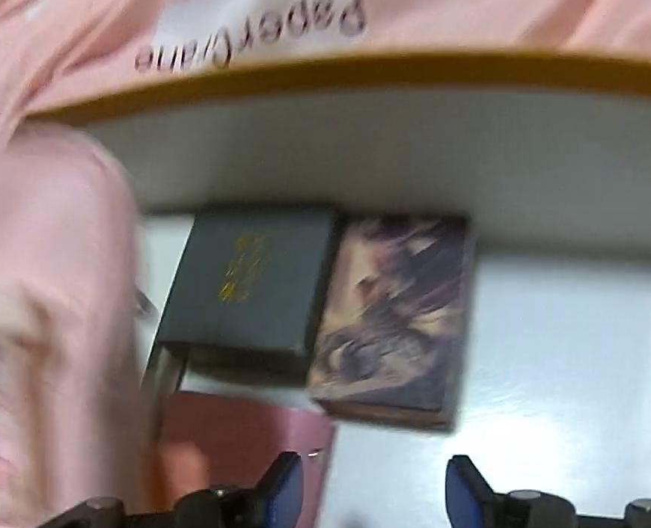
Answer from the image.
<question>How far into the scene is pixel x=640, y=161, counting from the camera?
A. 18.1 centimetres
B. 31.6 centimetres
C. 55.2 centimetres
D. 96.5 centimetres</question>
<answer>A.</answer>
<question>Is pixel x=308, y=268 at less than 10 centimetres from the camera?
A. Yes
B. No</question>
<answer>B.</answer>
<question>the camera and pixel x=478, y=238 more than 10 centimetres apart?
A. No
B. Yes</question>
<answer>B.</answer>
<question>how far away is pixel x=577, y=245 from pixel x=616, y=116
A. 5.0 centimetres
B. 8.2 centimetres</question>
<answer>B.</answer>
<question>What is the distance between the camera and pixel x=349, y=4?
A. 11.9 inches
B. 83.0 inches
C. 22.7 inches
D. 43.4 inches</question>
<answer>A.</answer>
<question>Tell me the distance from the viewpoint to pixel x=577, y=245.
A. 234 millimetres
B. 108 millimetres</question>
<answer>A.</answer>
